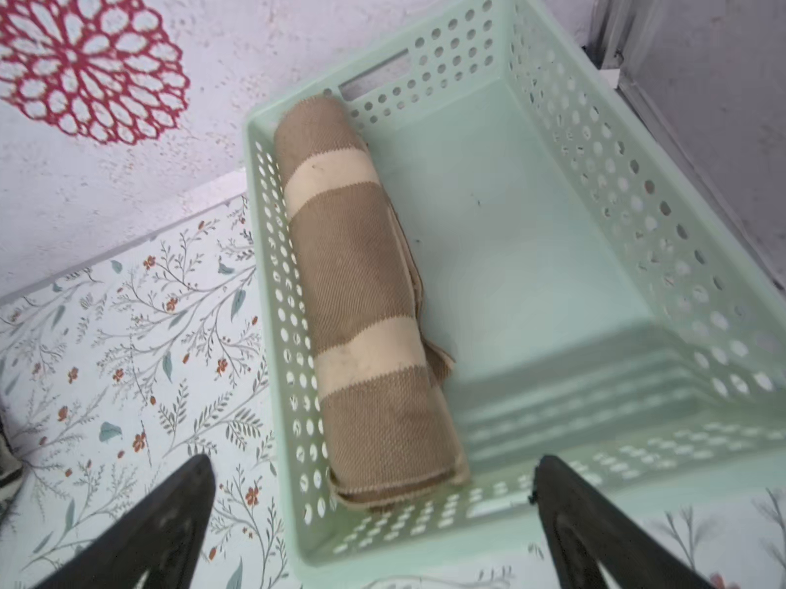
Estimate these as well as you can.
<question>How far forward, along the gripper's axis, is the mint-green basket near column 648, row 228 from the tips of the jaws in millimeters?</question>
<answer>131 mm.</answer>
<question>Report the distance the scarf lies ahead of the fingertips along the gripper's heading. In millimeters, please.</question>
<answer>127 mm.</answer>
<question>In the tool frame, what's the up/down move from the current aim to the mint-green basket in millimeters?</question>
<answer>30 mm up.</answer>
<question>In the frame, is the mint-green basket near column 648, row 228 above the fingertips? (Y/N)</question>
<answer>Y.</answer>
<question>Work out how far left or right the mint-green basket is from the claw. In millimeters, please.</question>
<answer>162 mm right.</answer>
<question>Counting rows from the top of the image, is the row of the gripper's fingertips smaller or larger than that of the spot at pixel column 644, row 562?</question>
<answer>Smaller.</answer>
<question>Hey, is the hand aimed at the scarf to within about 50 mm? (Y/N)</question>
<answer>Y.</answer>
